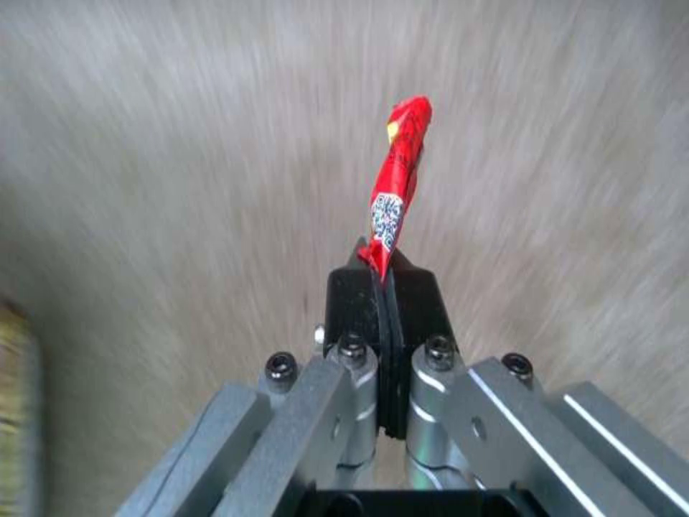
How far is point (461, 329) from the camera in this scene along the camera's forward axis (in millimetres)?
279

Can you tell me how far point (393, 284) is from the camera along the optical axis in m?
0.123

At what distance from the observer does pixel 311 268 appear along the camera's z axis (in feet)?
0.955

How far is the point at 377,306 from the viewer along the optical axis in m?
0.116
